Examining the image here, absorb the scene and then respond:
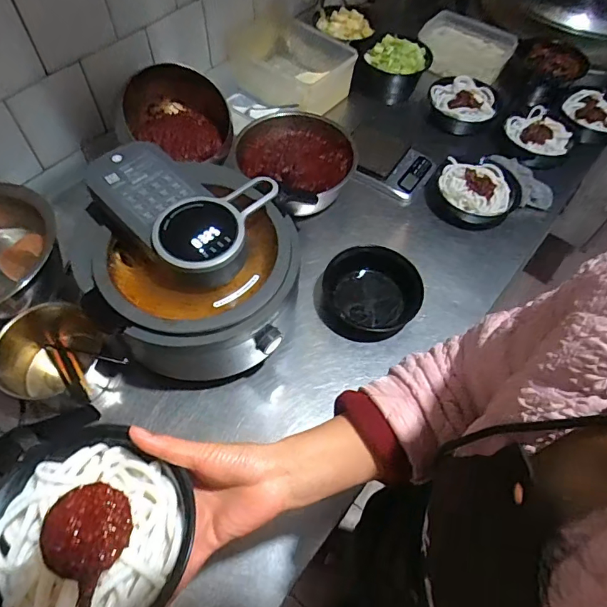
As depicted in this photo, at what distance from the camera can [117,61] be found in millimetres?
897

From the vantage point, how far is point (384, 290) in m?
0.813

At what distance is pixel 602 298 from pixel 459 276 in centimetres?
68.4

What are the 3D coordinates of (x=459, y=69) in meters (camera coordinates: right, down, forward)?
(0.439, -0.660, 1.286)

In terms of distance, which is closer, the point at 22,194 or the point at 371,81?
the point at 22,194

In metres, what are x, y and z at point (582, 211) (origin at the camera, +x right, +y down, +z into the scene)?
(0.849, -0.281, 1.387)

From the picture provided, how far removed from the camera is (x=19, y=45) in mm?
746

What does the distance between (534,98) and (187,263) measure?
3.350 ft

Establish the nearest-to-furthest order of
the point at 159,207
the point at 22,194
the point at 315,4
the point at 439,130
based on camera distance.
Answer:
the point at 159,207
the point at 22,194
the point at 439,130
the point at 315,4

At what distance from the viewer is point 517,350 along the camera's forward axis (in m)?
0.342

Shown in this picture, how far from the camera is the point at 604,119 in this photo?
109.4 cm

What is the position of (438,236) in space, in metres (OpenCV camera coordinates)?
(0.278, -0.137, 0.935)

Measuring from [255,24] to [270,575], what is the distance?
117.7cm

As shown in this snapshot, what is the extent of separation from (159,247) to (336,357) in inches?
13.94

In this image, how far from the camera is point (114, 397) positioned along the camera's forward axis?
73.4cm

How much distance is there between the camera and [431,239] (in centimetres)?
93.0

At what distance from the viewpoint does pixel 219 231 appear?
1.962ft

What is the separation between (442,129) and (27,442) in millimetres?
1028

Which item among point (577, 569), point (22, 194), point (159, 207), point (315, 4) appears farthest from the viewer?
point (315, 4)

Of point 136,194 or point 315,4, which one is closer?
point 136,194

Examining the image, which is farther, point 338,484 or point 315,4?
point 315,4

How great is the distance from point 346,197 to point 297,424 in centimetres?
50.1

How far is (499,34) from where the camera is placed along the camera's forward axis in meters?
1.238
